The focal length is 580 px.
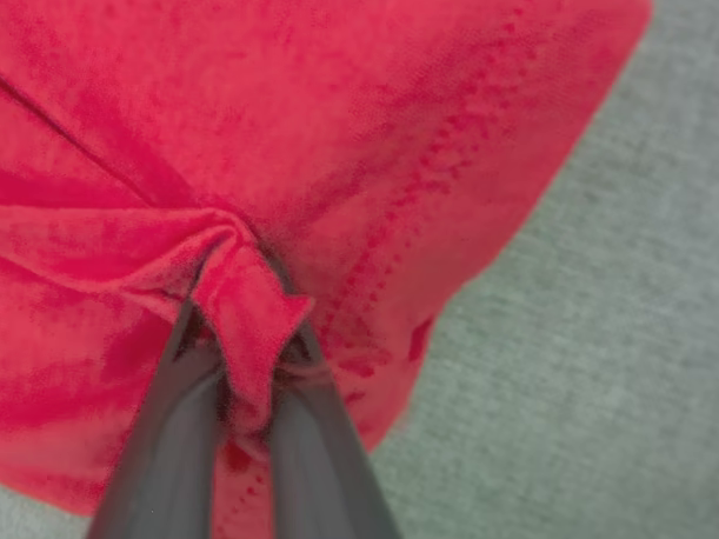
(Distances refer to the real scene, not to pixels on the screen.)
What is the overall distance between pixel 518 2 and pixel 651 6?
0.022 meters

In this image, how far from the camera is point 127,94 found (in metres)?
0.089

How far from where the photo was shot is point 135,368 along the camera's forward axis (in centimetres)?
9.9

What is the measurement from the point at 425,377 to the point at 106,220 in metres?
0.063

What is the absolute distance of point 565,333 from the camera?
111 mm

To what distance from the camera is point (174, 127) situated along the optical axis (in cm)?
9.2

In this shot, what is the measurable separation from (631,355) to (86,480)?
103mm

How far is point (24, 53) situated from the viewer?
0.281 feet

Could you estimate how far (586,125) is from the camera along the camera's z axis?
0.103m

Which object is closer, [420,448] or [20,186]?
[20,186]

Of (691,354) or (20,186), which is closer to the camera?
(20,186)

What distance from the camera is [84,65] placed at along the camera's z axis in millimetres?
88

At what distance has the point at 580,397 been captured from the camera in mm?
114

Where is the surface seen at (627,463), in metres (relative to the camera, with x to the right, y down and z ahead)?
(0.048, 0.035, 0.118)

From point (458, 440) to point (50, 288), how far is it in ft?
0.260

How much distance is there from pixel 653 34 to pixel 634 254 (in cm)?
3.7

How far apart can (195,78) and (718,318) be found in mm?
100

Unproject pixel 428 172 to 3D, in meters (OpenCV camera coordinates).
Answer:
(0.011, -0.016, 0.098)

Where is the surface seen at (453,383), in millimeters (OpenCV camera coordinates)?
(16, 20, 111)

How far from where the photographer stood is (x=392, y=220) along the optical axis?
9.9cm
